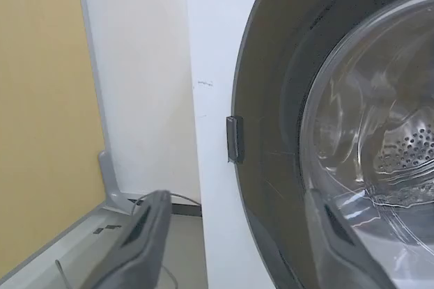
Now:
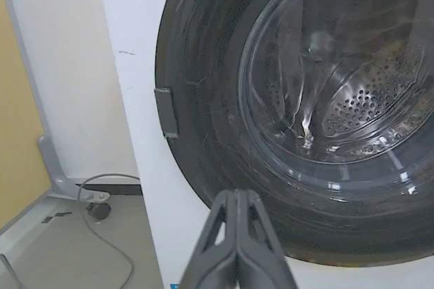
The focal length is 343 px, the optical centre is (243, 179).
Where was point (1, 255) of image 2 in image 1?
[56, 261]
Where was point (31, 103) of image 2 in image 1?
[95, 121]
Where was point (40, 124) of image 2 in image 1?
[102, 141]
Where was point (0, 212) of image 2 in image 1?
[59, 220]
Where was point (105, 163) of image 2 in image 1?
[156, 182]
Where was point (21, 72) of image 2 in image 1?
[90, 93]
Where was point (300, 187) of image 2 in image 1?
[354, 221]
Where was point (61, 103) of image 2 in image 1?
[122, 123]
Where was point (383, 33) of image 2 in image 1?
out of view
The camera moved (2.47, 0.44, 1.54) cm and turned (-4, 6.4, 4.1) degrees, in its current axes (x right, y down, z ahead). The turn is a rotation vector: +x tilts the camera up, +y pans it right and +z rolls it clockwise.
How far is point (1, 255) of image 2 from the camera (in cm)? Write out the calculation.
Match in image 1: (56, 261)
Lens distortion: too large to triangulate
Estimated depth ≈ 91.3 cm
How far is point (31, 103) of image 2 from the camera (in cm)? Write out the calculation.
Match in image 1: (95, 121)
Lens distortion: small
Corrected for the turn = (95, 121) rotated by (4, -6.4, -4.1) degrees = (40, 105)
Shift in x = 40 - 31 = 9 px, too small to triangulate
Estimated depth ≈ 100.8 cm
